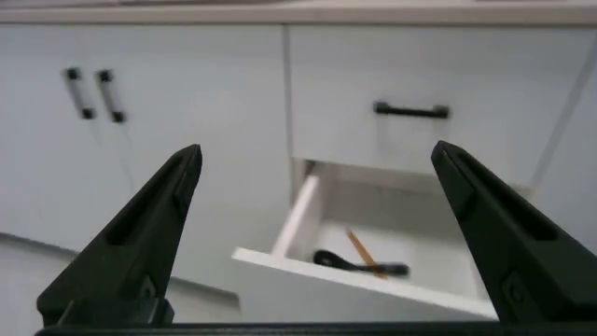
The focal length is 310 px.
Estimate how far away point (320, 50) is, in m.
0.447
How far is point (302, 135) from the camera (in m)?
0.525
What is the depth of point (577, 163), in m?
0.441
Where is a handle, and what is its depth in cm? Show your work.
Location: (71, 74)
Edge pixels: (69, 67), (87, 118)
Size in the image = √((87 − 69)² + (118 − 67)²) = 54 px
Physical size ≈ 10.0 cm
Distance from the camera = focal length × physical size ÷ size in the image = 310 × 10.0 ÷ 54 = 57.4 cm
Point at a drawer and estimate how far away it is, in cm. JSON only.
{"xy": [498, 73], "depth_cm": 40.8}
